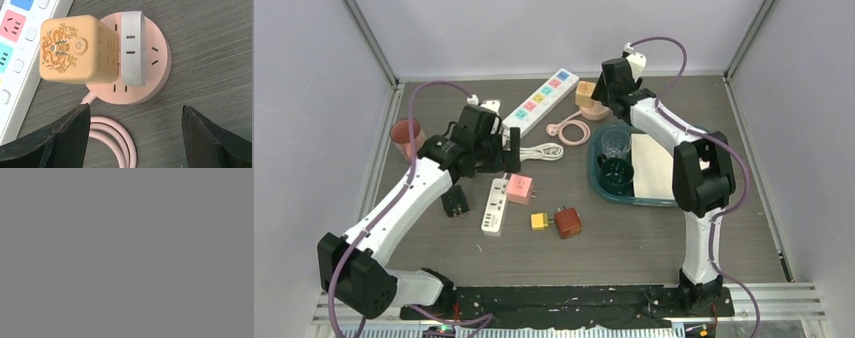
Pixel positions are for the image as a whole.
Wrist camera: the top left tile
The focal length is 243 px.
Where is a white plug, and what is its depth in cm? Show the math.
Pixel: (132, 49)
Opposite edges: (131, 11), (135, 85)
Size in pixels = √((135 - 131)² + (85 - 11)²) = 74 px
Physical size ≈ 6.3 cm
Depth = focal length · physical size / size in pixels = 243 · 6.3 / 74 = 20.7 cm
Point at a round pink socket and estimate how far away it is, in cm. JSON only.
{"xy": [153, 67], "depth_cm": 24.8}
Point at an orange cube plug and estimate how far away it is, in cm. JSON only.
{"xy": [70, 50], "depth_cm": 20.8}
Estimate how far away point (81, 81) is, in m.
0.221
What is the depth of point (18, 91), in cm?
29.0
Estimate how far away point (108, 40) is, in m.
0.231
